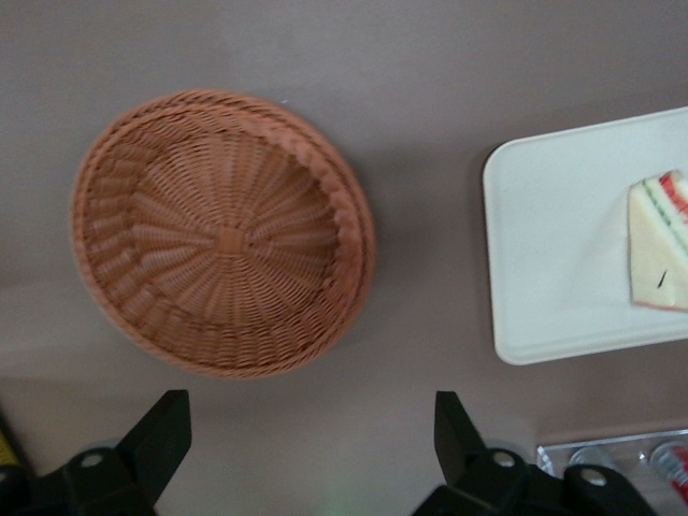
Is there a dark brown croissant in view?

No

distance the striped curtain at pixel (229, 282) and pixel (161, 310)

Not in frame

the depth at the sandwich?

About 423 mm

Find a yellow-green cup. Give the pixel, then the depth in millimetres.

No yellow-green cup visible

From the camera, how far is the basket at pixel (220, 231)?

About 437 mm

